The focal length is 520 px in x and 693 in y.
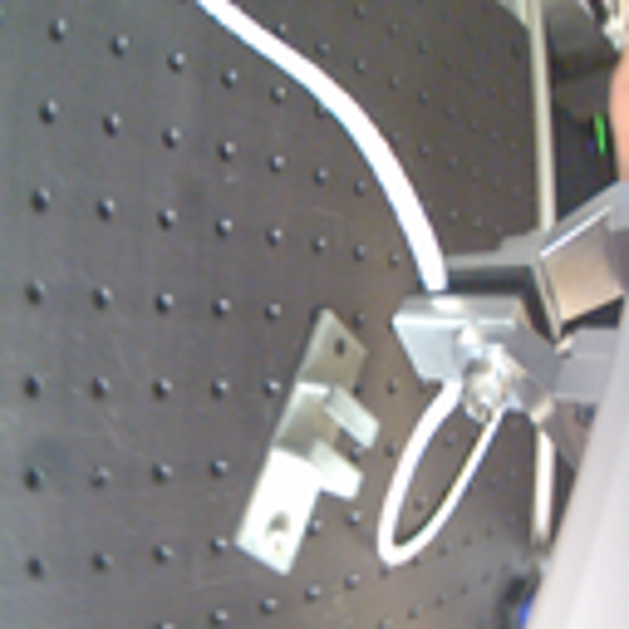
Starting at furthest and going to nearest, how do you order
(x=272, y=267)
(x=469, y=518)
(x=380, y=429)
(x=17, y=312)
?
1. (x=469, y=518)
2. (x=380, y=429)
3. (x=272, y=267)
4. (x=17, y=312)

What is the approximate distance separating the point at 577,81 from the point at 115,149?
65.96 inches

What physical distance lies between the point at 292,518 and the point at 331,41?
0.546 feet

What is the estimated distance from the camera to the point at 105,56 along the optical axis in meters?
0.17

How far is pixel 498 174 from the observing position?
1.053 ft

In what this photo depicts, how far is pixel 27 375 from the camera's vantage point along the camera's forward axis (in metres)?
0.16

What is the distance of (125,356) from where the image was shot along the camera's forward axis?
18.0 cm

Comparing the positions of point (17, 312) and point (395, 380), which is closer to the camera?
point (17, 312)

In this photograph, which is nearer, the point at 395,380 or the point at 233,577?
the point at 233,577

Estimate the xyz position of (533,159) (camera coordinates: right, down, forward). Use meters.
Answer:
(0.160, -0.086, 0.350)

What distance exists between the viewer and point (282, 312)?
8.67 inches

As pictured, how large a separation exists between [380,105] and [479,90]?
3.68 inches

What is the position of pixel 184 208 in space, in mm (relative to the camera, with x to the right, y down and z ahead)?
(-48, -31, 194)

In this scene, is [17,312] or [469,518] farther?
[469,518]

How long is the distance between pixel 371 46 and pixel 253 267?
0.11 m

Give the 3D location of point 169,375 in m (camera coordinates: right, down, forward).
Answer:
(-0.053, 0.016, 0.190)

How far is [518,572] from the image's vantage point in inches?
13.19

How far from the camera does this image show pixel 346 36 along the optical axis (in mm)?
245

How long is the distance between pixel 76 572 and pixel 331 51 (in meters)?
0.20

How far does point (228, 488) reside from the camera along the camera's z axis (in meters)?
0.20

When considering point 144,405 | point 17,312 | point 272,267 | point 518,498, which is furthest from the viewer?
point 518,498

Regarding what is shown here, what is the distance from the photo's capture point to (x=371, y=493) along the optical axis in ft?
0.82

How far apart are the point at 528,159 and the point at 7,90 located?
1.058 feet
